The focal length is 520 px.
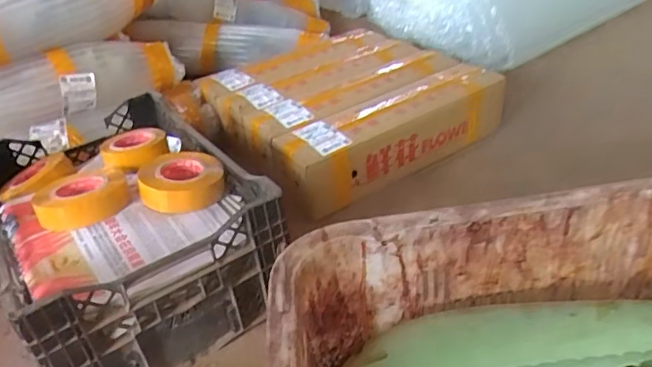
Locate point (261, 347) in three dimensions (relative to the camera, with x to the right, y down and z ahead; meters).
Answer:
(-0.107, 0.273, 0.860)

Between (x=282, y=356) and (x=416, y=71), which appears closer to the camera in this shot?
(x=282, y=356)

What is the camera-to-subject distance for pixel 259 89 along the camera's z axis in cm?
135.9

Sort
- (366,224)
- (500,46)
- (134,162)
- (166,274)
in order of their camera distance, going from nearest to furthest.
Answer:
1. (366,224)
2. (166,274)
3. (134,162)
4. (500,46)

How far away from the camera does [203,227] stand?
0.850 meters

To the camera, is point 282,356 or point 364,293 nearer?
point 282,356

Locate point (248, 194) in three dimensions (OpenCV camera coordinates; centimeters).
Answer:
(-13.7, 1.9, 92.1)

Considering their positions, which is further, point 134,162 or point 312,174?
point 312,174

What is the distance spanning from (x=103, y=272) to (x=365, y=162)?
0.576m

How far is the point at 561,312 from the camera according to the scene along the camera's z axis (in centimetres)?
48.0

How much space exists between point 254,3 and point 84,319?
1.463m

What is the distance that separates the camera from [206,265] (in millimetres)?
784

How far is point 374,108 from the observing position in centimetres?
124.3

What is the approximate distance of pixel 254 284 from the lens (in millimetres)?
862

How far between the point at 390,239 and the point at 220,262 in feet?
1.255

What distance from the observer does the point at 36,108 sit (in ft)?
3.956

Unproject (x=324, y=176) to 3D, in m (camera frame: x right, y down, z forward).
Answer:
(-0.002, -0.016, 1.148)

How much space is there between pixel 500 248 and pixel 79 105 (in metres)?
1.086

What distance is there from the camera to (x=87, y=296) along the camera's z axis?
2.296 feet

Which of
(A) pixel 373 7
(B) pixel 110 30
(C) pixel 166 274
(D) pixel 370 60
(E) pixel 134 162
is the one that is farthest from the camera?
(A) pixel 373 7

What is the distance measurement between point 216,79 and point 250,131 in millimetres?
310

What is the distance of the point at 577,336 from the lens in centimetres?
45.7

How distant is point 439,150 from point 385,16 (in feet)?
2.976
